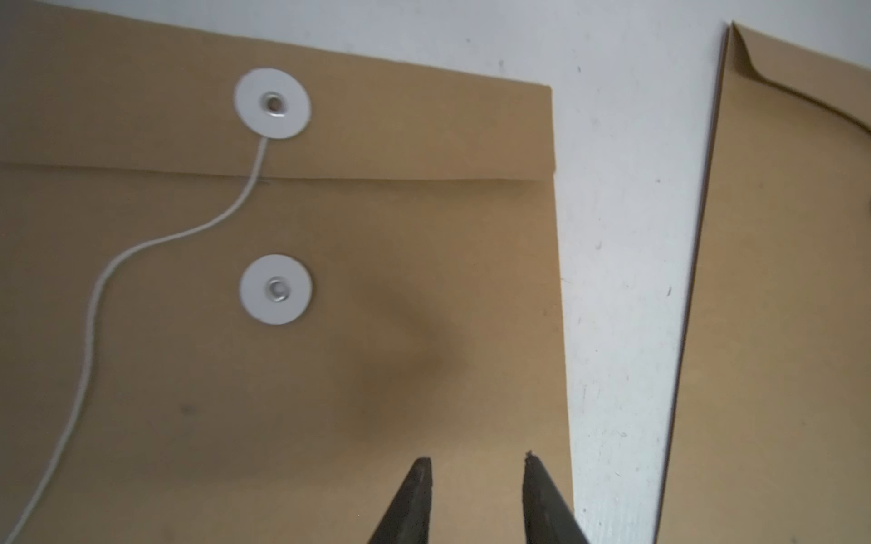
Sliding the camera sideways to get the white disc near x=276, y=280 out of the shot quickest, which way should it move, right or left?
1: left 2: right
2
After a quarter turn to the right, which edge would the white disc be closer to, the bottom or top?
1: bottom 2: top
2
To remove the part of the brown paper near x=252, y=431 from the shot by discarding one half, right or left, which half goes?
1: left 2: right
1
